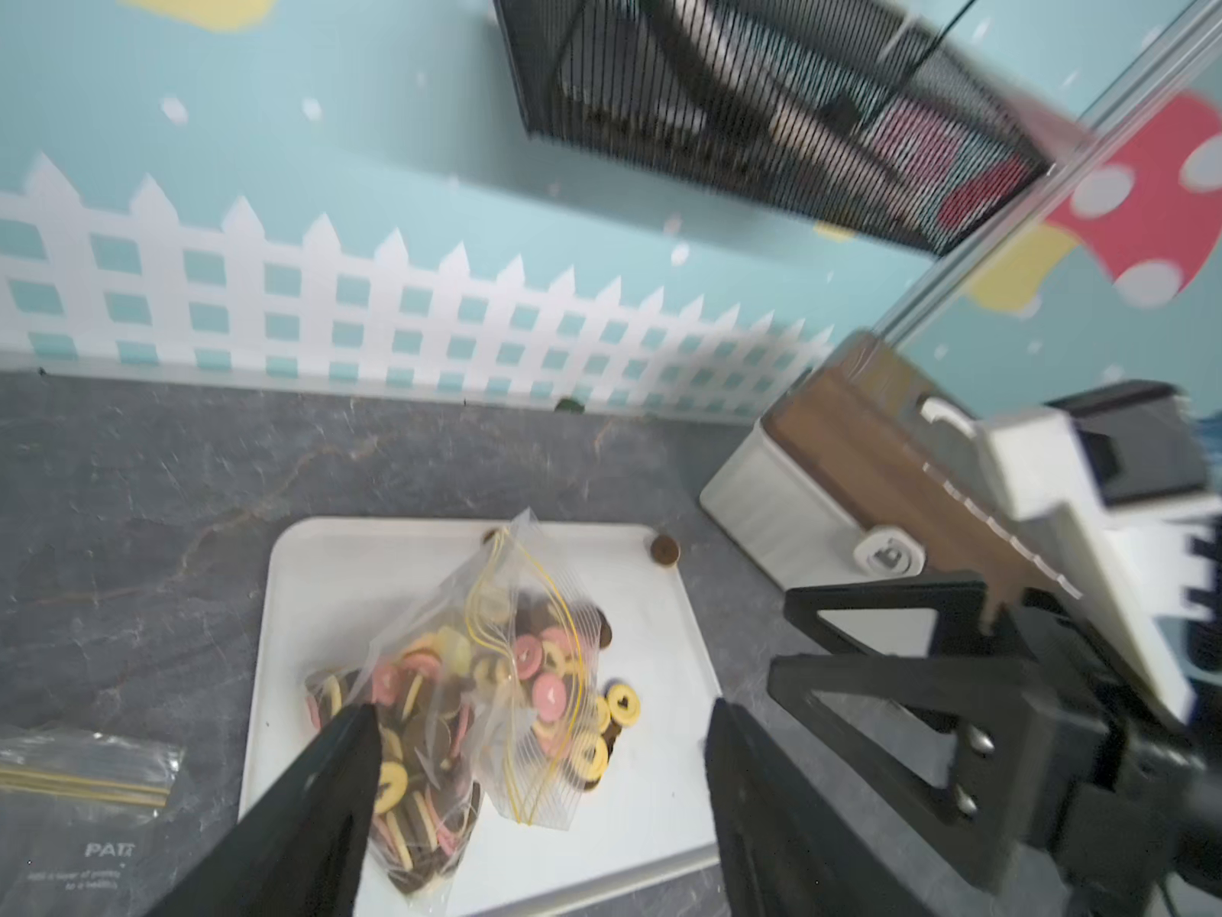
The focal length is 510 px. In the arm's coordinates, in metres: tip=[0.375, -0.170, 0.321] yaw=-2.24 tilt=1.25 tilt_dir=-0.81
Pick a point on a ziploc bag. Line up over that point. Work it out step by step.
Ziploc bag: at (4, 823)
Going straight down, the gripper lands at: (346, 889)
Offset right in the image ≈ -0.182 m
Offset up in the image ≈ 0.022 m
Image right, in the arm's axes = (cos(yaw), sin(yaw)) = (cos(-2.24), sin(-2.24)) = (-0.620, -0.784)
Image up, in the arm's axes = (-sin(yaw), cos(yaw)) = (0.784, -0.620)
Move = offset right × image right + offset up × image up = -0.182 × (-0.620, -0.784) + 0.022 × (0.784, -0.620) = (0.130, 0.129) m
Target = tip + move = (0.375, -0.170) + (0.130, 0.129) = (0.505, -0.041) m
Distance to move = √(0.130² + 0.129²) = 0.183 m
Already lined up (within 0.02 m)? 0.183 ≥ 0.02, so no
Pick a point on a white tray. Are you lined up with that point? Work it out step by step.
White tray: at (350, 568)
Going straight down, the gripper lands at: (346, 889)
Offset right in the image ≈ -0.044 m
Offset up in the image ≈ 0.191 m
Image right, in the arm's axes = (cos(yaw), sin(yaw)) = (cos(-2.24), sin(-2.24)) = (-0.620, -0.784)
Image up, in the arm's axes = (-sin(yaw), cos(yaw)) = (0.784, -0.620)
Move = offset right × image right + offset up × image up = -0.044 × (-0.620, -0.784) + 0.191 × (0.784, -0.620) = (0.177, -0.084) m
Target = tip + move = (0.375, -0.170) + (0.177, -0.084) = (0.552, -0.254) m
Distance to move = √(0.177² + (-0.084)²) = 0.196 m
Lined up (within 0.02 m)? 0.196 ≥ 0.02, so no
